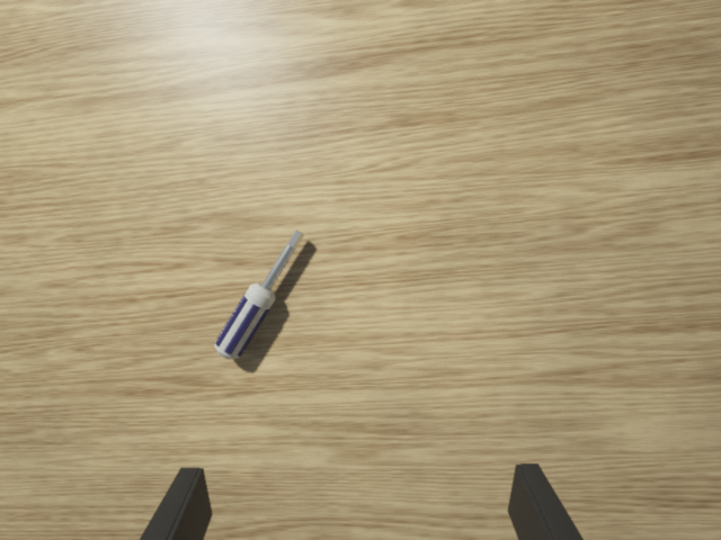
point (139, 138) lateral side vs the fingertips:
Left
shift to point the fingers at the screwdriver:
Left 0.062 m, up 0.007 m
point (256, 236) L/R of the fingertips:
Left
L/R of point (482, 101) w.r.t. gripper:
Right
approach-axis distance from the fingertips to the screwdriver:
0.117 m
